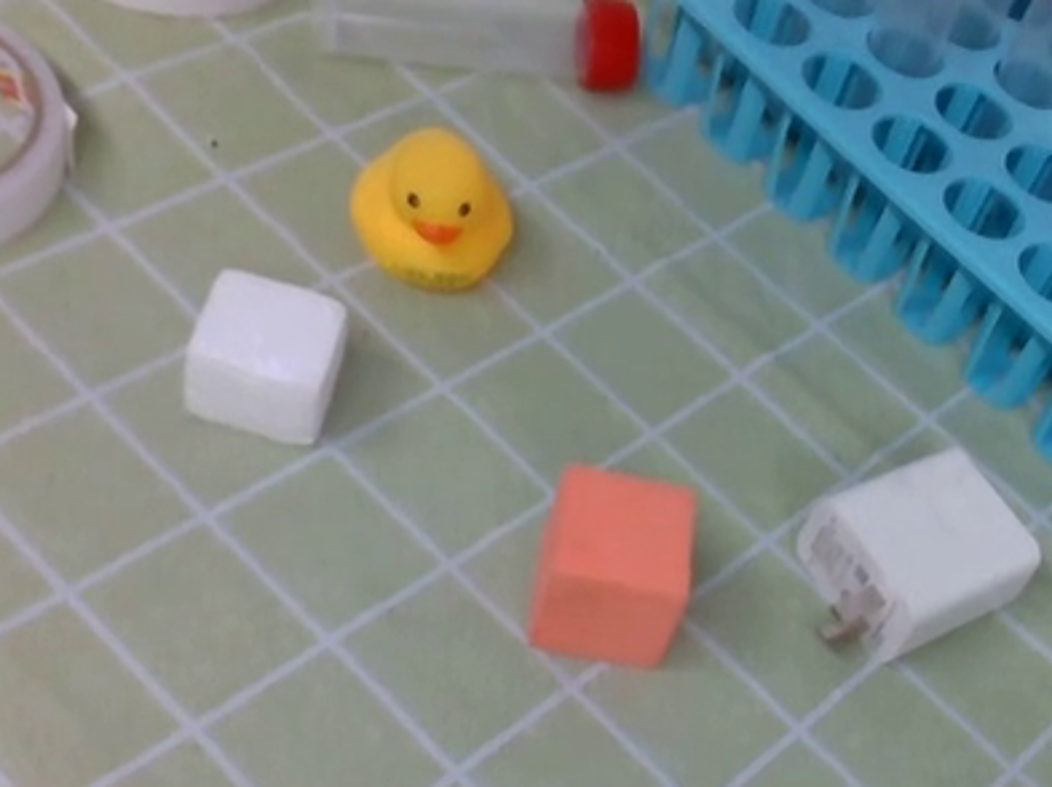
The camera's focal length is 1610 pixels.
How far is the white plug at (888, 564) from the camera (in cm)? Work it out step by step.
Physical span ≈ 6.1 cm
Opposite edges: (822, 598), (1004, 507)
Apparent span = √((1004 − 822)² + (598 − 507)²) = 203 px
Distance = focal length × physical span / apparent span = 1610 × 6.1 / 203 = 48.4 cm
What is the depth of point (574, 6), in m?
0.599
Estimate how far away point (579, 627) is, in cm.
43.6
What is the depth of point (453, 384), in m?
0.491
